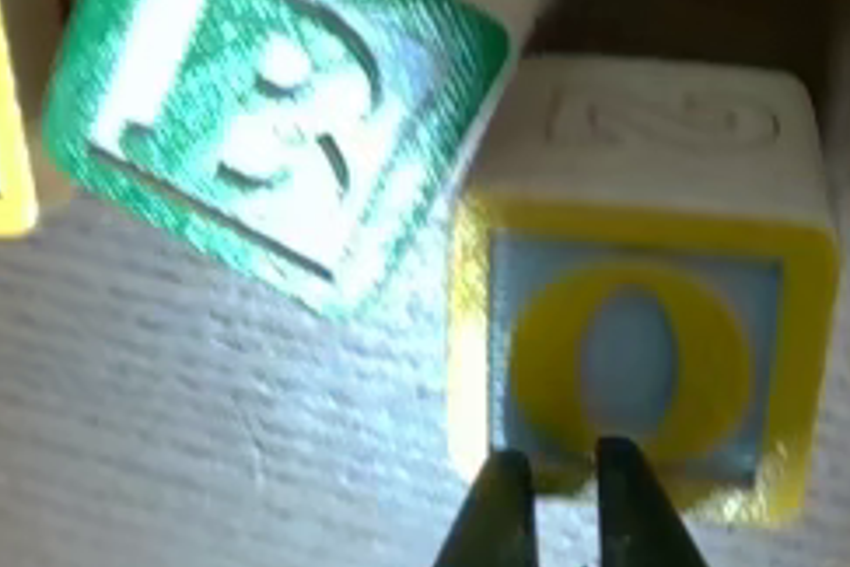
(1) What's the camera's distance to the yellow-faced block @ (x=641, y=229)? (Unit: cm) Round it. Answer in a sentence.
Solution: The camera is separated from the yellow-faced block @ (x=641, y=229) by 9 cm.
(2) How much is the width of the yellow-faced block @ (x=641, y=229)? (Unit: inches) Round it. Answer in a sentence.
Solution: The yellow-faced block @ (x=641, y=229) is approximately 1 in in width.
